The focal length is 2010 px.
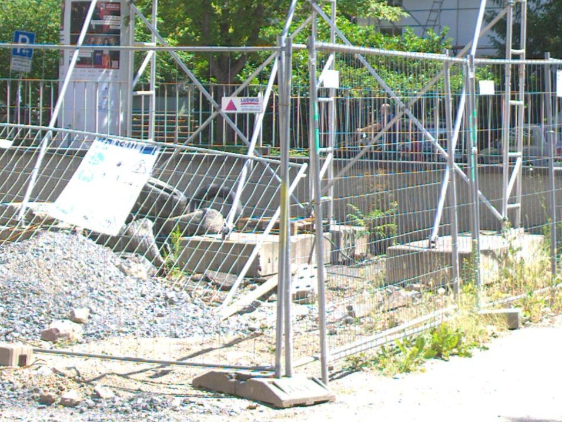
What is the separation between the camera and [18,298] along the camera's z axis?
13746 mm

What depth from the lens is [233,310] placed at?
53.5 ft

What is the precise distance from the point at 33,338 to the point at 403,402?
309 cm

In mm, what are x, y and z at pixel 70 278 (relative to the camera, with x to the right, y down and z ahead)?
(-1519, 482, 14584)

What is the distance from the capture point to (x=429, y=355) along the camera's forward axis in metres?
12.7

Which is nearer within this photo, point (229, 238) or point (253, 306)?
point (253, 306)

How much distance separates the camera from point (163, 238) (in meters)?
18.2

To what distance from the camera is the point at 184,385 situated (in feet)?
38.2

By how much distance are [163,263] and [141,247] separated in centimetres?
41

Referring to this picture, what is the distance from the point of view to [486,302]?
14.2m

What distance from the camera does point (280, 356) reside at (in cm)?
1284

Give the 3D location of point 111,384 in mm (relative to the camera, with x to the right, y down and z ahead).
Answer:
(-941, 959, 11285)

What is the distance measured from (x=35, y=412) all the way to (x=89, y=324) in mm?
2754

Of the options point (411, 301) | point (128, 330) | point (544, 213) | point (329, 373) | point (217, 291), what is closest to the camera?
point (329, 373)

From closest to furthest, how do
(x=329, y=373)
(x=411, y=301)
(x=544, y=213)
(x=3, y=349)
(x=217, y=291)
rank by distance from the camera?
(x=3, y=349)
(x=329, y=373)
(x=411, y=301)
(x=217, y=291)
(x=544, y=213)

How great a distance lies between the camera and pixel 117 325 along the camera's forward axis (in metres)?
13.7

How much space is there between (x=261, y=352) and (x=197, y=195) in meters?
6.10

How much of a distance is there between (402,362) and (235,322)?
8.16ft

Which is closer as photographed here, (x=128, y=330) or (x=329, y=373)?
(x=329, y=373)

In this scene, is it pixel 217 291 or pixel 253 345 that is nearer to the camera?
pixel 253 345

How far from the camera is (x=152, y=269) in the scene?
16.1m

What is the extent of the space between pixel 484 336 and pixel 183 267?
499 centimetres

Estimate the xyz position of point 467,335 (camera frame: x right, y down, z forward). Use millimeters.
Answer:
(1264, 841, 13659)
